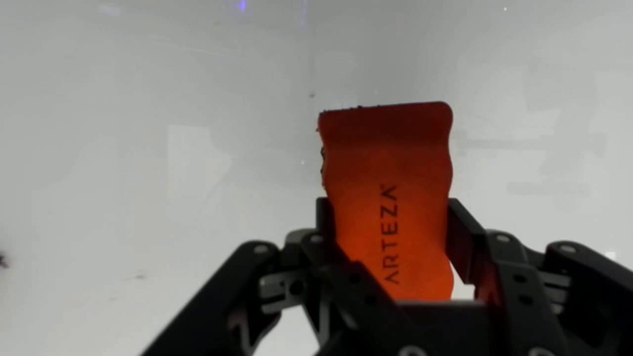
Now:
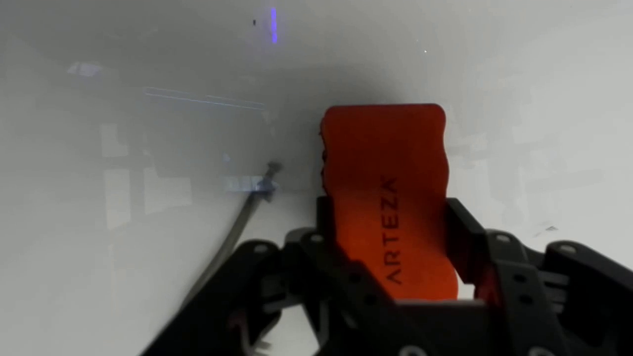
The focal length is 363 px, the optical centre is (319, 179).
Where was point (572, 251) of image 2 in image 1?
on the gripper
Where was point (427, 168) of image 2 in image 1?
moved
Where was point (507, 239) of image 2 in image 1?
on the gripper
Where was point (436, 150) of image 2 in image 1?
moved
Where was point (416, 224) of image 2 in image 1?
moved
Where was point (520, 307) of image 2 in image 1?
on the gripper
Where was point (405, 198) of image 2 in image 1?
moved
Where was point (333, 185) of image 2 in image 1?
moved
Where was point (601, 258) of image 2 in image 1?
on the gripper
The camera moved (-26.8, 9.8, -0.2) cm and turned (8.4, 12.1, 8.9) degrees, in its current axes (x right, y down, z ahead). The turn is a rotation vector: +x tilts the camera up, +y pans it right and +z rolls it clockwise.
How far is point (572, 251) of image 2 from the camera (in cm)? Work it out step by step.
Same point in image 1: it moves with the camera, so can't triangulate
Depth ≈ 11.5 cm
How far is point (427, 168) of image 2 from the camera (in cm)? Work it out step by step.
Same point in image 1: it moved, so can't triangulate
Depth ≈ 15.7 cm
